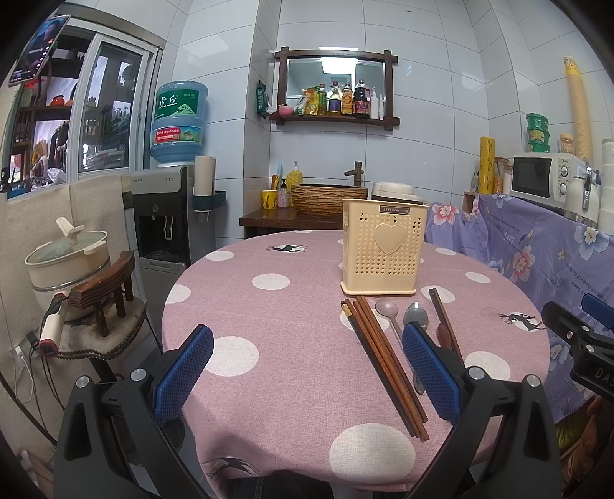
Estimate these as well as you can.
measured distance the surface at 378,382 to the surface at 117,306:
0.567 metres
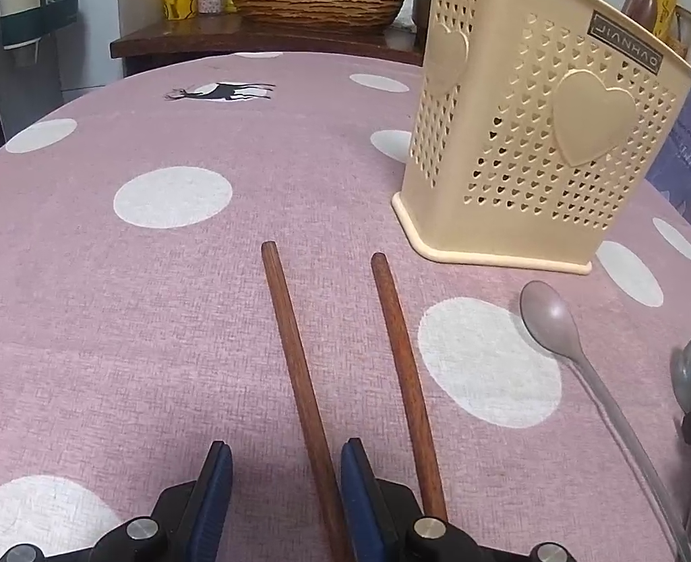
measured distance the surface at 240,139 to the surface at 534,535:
0.295 metres
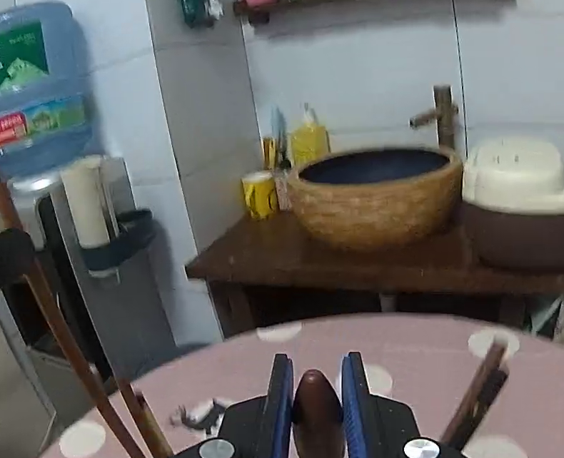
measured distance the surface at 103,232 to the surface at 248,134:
0.540 metres
